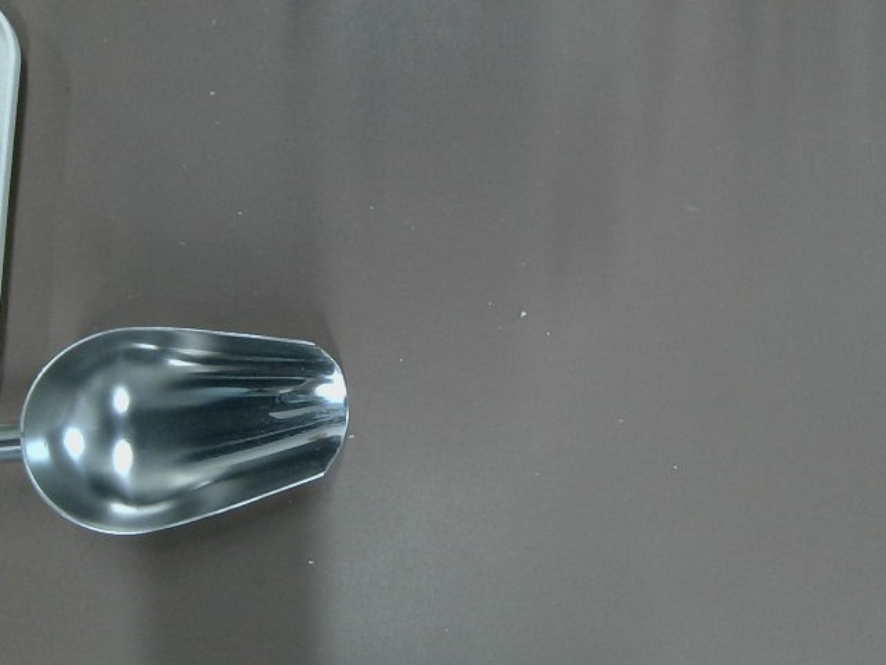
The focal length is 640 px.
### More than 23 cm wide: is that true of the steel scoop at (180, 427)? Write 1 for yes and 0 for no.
0

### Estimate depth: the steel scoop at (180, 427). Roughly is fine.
About 32 cm

